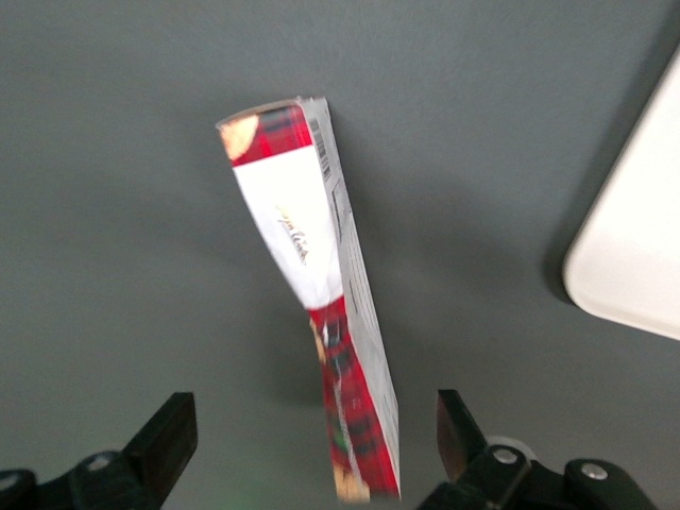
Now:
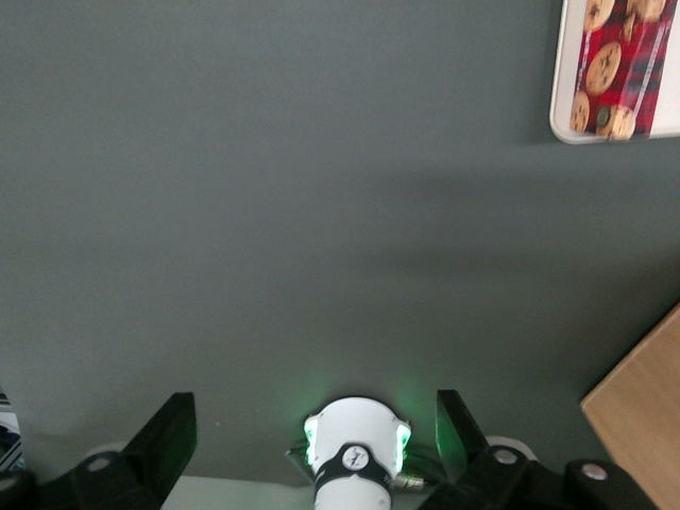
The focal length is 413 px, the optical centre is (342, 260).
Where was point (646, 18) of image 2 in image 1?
out of view
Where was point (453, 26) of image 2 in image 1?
[455, 33]
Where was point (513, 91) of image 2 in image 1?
[520, 194]
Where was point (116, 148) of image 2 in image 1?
out of view
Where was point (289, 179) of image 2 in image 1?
[91, 197]
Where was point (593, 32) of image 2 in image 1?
out of view
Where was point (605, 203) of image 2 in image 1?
[595, 415]
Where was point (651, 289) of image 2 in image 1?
out of view
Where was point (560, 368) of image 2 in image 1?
out of view
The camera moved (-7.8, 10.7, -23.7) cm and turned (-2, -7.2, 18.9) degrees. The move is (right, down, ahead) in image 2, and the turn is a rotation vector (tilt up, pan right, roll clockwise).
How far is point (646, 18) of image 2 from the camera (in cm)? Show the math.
In image 1: out of view, so can't triangulate
Estimated depth ≈ 38.4 cm
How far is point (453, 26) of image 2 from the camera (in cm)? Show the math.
In image 1: (455, 33)
Lens distortion: small
With the camera's turn undone = (455, 33) rotated by (2, 7.2, -18.9) degrees = (427, -28)
Parallax in y = -28 − 26 = -54 px
Pixels from centre = -28 − 260 = -288 px
Depth = (focal length × move down − pixels from centre × move ahead) ÷ parallax = (413 × 10.7 − (-288) × (-23.7)) ÷ (-54) = (4419.1 − 6825.6) ÷ (-54) = -2406.5 ÷ (-54) = 44.6 cm
